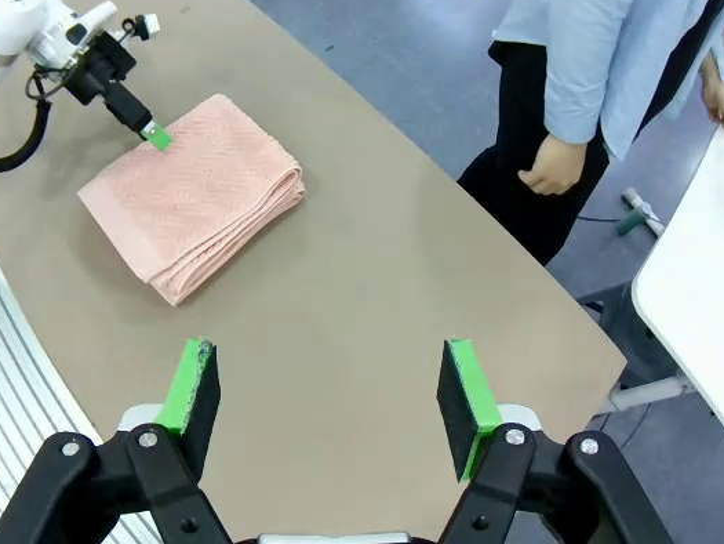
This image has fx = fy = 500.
> Range to the towel at [195, 196]?
Options: 24 inches | 49 inches
24 inches
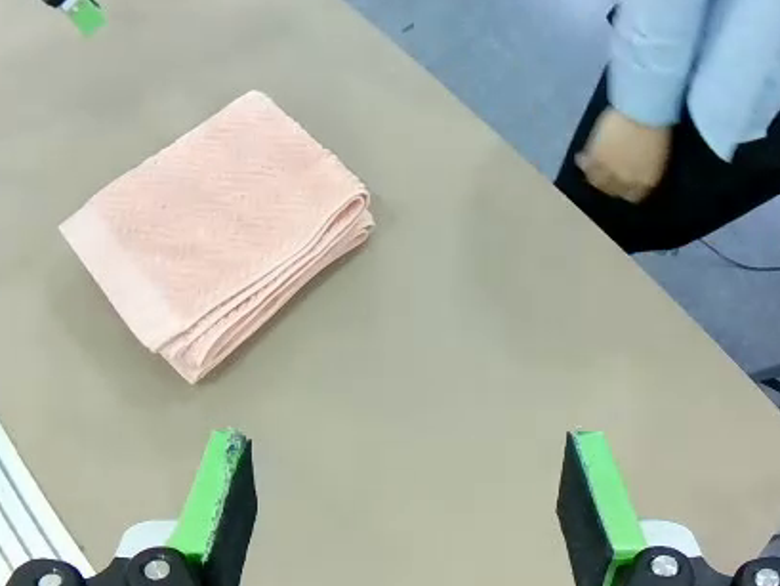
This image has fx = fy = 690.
> Range to the towel at [222, 233]?
Options: 25 inches | 8 inches | 14 inches | 45 inches
25 inches
